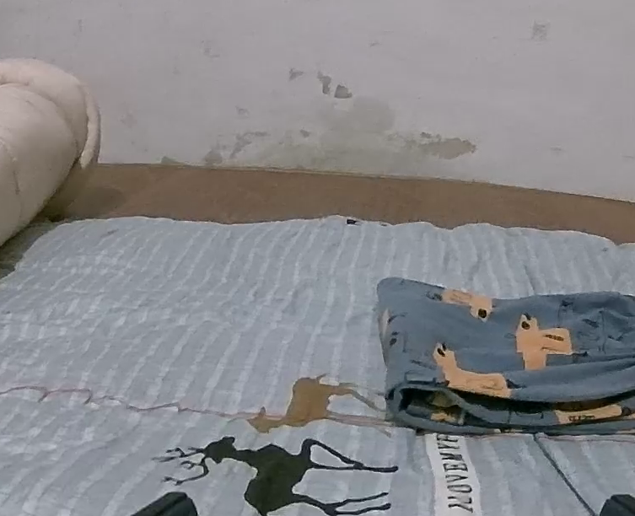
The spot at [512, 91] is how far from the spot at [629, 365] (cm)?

129.0 cm

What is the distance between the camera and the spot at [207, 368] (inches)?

16.1 in

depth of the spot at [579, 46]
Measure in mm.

1453 mm

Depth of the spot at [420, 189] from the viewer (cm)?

139.6 cm

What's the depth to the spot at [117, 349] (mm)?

446 mm

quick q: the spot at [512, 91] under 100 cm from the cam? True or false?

false

